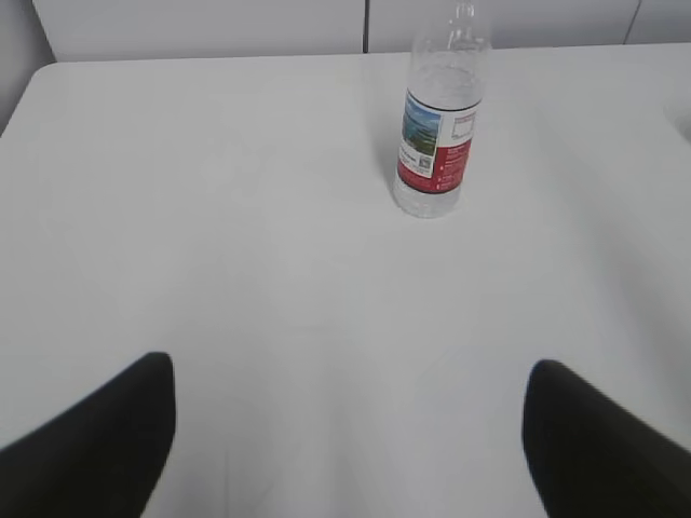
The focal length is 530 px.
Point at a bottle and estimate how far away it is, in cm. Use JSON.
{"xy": [451, 45], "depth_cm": 37.8}
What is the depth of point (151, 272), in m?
0.453
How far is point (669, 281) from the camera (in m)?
0.457
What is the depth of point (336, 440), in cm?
35.7
